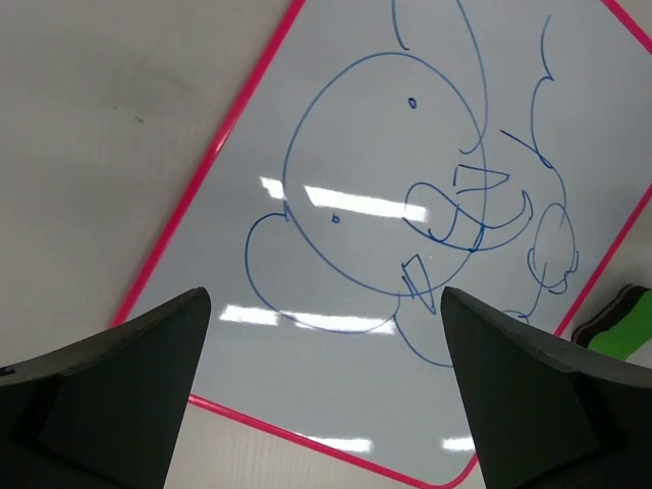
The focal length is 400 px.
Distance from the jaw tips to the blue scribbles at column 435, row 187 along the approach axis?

10.8 centimeters

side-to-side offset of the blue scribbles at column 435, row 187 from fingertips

7.2 centimeters right

